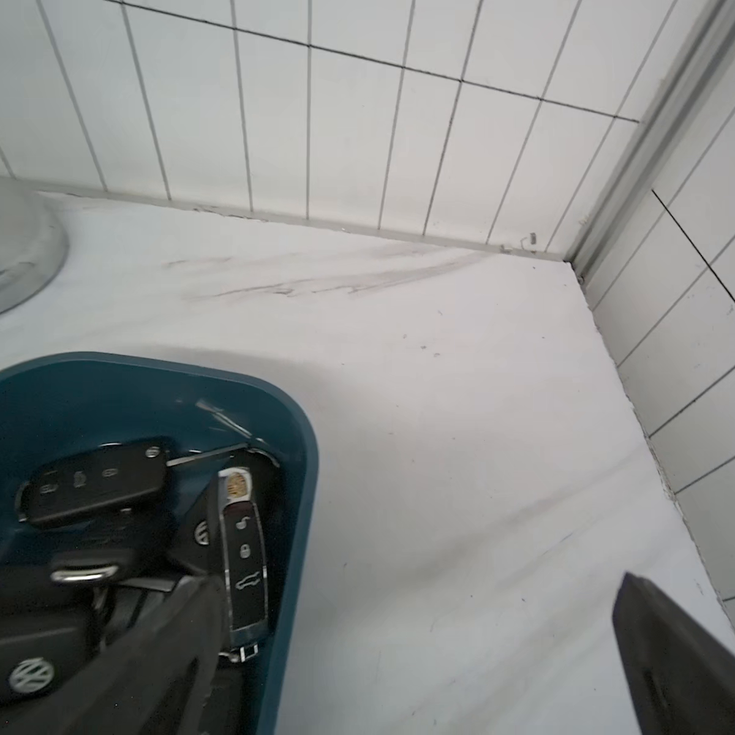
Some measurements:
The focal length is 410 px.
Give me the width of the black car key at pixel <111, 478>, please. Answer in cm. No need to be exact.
3 cm
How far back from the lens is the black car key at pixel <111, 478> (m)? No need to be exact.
0.22 m
